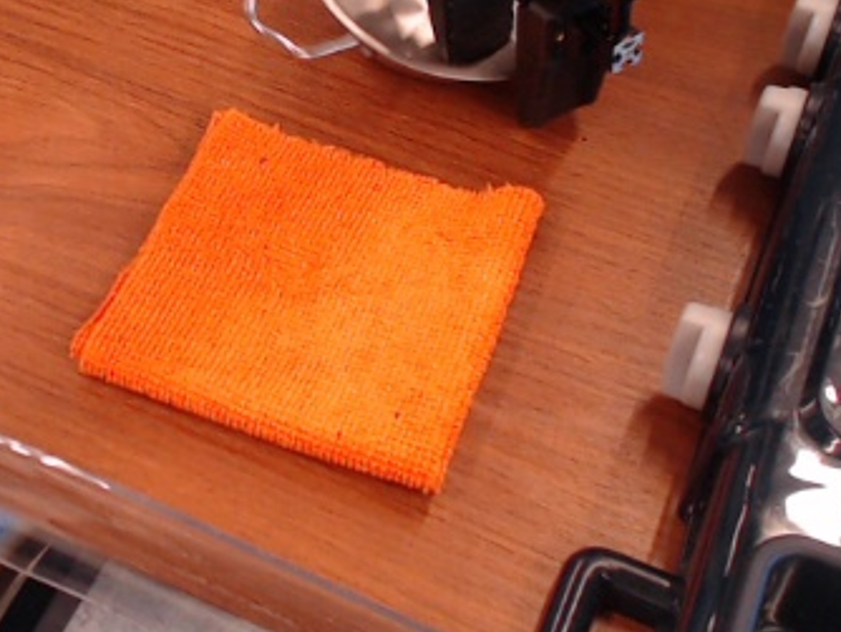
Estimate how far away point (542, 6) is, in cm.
43.9
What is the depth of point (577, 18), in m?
0.438
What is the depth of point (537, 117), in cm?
46.6
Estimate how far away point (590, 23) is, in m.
0.436
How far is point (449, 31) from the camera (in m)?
0.498
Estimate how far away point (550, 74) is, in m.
0.448
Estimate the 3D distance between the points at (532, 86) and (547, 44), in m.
0.022
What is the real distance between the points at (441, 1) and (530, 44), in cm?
4.9
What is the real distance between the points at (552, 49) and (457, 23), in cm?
6.1
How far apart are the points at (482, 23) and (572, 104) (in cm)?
4.7
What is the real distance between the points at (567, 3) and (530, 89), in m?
0.034
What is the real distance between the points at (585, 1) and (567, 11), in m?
0.006
